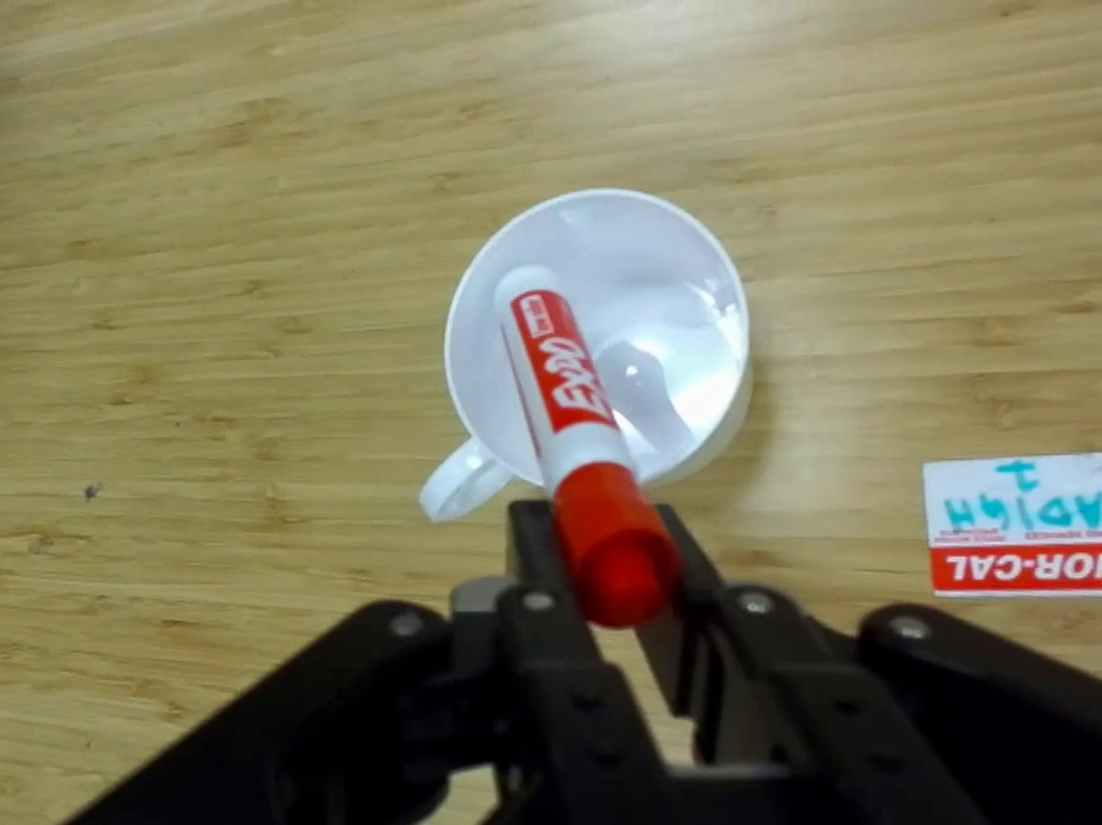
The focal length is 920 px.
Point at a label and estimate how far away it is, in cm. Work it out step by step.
Location: (1040, 525)
Endpoints: (1035, 455), (1042, 596)
Size in the image = √((1042 - 1035)² + (596 - 455)²) = 141 px
Physical size ≈ 3.9 cm
Depth = focal length · physical size / size in the image = 920 · 3.9 / 141 = 25.4 cm
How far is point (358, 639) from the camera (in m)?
0.117
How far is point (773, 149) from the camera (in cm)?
28.8
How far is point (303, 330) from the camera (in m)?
0.350
